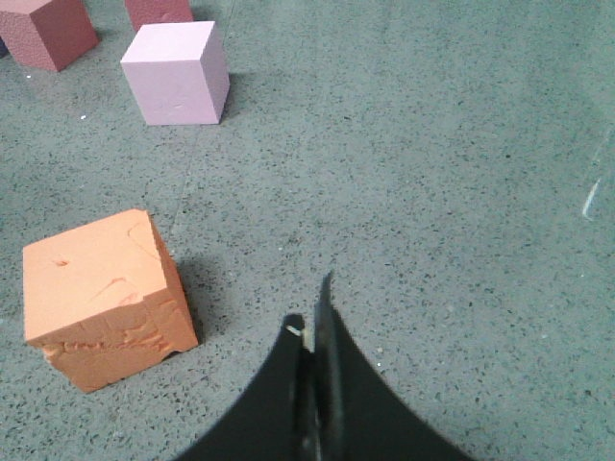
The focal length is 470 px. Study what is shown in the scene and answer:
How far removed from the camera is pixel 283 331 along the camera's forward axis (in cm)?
10.1

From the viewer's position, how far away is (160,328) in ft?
0.78

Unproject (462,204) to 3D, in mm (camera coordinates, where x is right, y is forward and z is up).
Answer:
(106, 318, 10)

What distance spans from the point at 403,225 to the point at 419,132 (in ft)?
0.33

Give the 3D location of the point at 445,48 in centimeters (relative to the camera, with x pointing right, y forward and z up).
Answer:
(13.3, 45.1, 16.2)

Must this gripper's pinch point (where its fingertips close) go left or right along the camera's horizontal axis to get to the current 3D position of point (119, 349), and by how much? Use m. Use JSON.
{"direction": "left", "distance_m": 0.094}

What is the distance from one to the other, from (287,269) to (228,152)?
12.7 centimetres

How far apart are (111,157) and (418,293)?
26.3cm

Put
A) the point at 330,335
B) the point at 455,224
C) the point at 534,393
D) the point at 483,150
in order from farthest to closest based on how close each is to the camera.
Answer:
the point at 483,150 > the point at 455,224 > the point at 534,393 > the point at 330,335

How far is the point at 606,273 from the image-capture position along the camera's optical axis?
27.4 cm

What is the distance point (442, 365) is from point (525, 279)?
0.08 meters

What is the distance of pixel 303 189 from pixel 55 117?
0.811 feet

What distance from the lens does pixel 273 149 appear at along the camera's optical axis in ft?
1.22

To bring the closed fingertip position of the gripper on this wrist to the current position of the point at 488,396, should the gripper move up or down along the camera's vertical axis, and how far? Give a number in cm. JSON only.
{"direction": "down", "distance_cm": 5.5}

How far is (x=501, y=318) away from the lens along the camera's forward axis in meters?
0.26

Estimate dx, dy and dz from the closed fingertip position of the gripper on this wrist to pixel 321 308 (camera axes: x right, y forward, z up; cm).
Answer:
(0.2, 1.1, 0.8)

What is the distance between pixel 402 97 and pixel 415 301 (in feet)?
0.66

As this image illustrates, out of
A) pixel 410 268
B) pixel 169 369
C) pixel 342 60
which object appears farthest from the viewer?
pixel 342 60

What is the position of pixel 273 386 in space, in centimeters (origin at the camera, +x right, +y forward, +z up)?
(-0.5, 8.1, -2.9)

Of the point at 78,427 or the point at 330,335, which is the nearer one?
the point at 330,335

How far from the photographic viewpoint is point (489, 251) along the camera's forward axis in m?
0.29

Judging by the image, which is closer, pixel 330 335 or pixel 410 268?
pixel 330 335

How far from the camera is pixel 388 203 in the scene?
32.4 cm

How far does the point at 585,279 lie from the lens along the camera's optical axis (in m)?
0.27

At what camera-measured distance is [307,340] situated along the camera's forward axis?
0.12m

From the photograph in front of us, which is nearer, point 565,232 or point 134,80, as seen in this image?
point 565,232

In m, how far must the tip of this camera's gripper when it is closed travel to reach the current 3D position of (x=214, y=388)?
0.15
